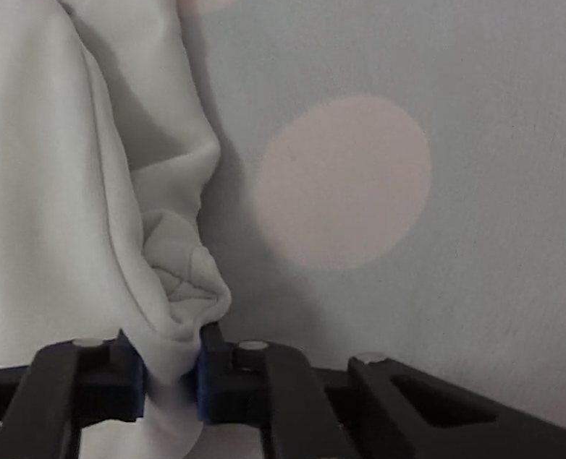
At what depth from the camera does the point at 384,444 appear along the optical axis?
74mm

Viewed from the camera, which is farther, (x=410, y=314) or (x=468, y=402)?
(x=410, y=314)

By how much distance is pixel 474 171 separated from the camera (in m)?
0.186

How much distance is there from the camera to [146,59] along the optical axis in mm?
214

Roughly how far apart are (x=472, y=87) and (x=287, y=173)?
0.081 meters

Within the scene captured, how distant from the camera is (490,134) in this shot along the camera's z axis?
0.188m

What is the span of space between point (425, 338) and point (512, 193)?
58 mm

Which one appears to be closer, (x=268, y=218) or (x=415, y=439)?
(x=415, y=439)

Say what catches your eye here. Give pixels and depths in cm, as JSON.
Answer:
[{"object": "bedspread", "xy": [472, 63], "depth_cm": 19.9}]

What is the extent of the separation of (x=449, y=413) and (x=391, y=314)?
100 mm

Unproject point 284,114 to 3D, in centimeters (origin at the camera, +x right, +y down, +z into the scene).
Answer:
(0.1, -4.7, 21.9)

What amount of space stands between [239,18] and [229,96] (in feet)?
0.149

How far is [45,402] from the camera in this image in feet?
0.233

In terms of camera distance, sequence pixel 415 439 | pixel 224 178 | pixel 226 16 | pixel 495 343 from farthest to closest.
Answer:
pixel 226 16 → pixel 224 178 → pixel 495 343 → pixel 415 439

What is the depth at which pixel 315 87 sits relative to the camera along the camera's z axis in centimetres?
21.9

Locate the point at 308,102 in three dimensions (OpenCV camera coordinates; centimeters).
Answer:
(1.1, -5.2, 21.7)

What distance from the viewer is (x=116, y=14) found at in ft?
0.750

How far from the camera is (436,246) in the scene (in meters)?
0.183
